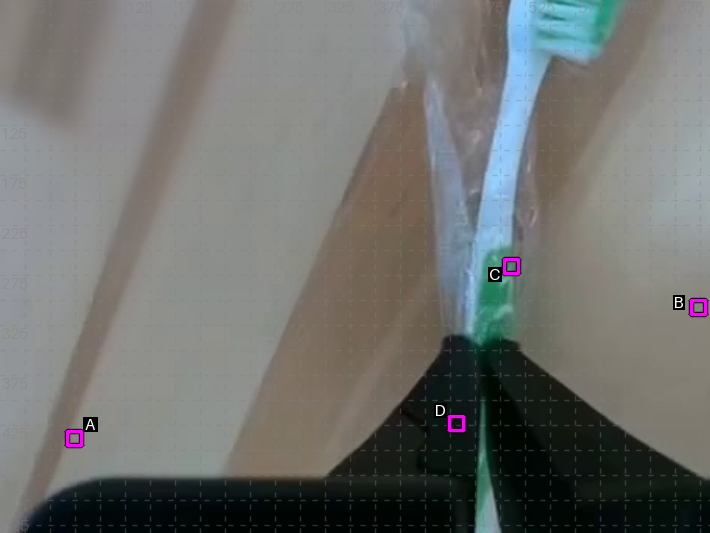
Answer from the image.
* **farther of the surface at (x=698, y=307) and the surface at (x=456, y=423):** the surface at (x=698, y=307)
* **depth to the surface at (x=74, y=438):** 13.4 cm
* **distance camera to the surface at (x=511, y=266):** 10.2 cm
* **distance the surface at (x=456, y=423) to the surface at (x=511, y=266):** 4.1 cm
